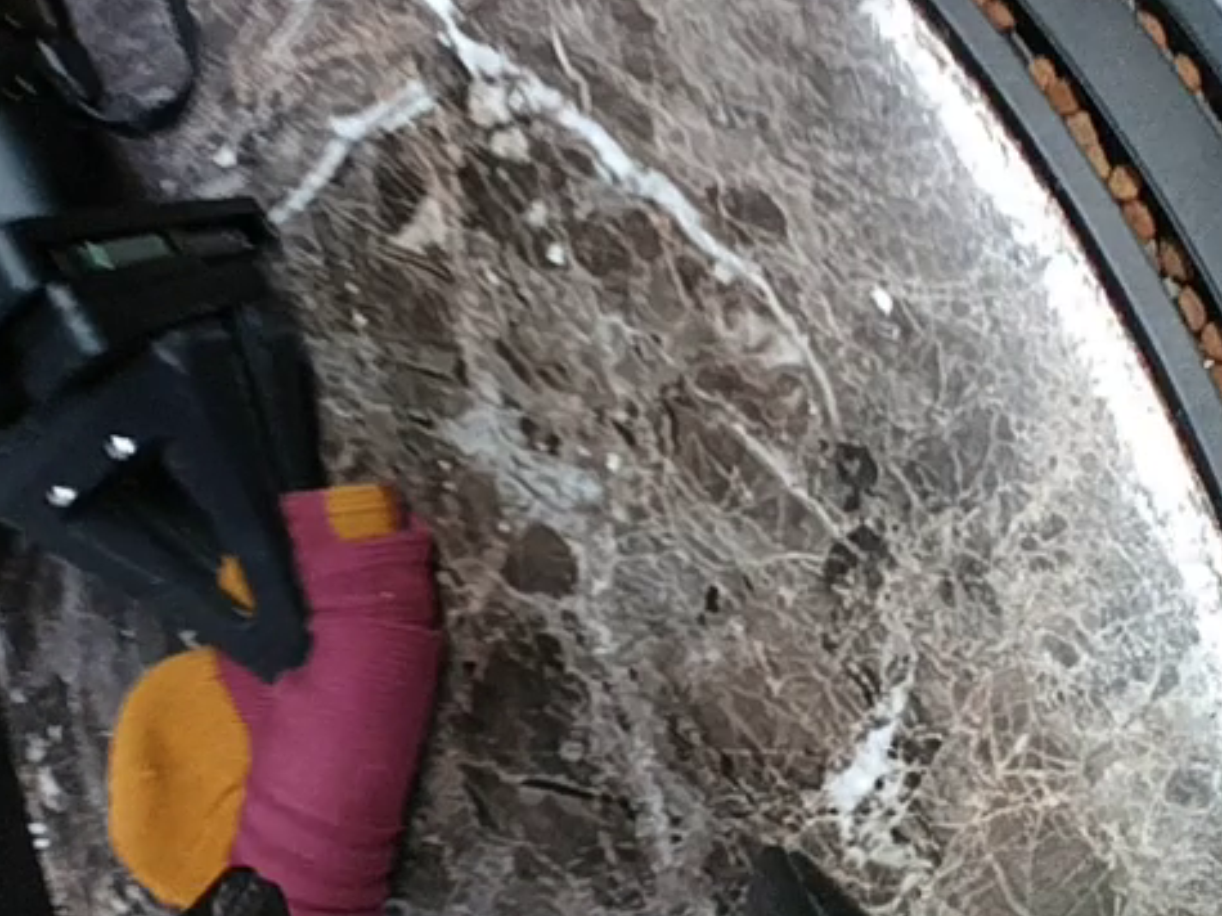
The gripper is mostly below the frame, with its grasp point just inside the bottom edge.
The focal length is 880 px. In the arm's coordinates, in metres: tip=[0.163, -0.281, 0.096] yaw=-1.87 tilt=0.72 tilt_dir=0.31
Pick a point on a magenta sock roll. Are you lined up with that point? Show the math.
Magenta sock roll: pixel (340, 732)
Going straight down, the gripper lands at: (705, 760)
Error right in the image ≈ -0.069 m
Error up in the image ≈ 0.006 m
Image right, in the arm's axes = (cos(yaw), sin(yaw)) = (cos(-1.87), sin(-1.87)) = (-0.295, -0.956)
Image up, in the arm's axes = (-sin(yaw), cos(yaw)) = (0.956, -0.295)
Move = error right * image right + error up * image up = -0.069 * (-0.295, -0.956) + 0.006 * (0.956, -0.295) = (0.026, 0.064) m
Goal = tip + move = (0.163, -0.281) + (0.026, 0.064) = (0.189, -0.217) m
Length of the move = sqrt(0.026^2 + 0.064^2) = 0.069 m
Lined up (within 0.02 m)? 0.069 >= 0.02, so no
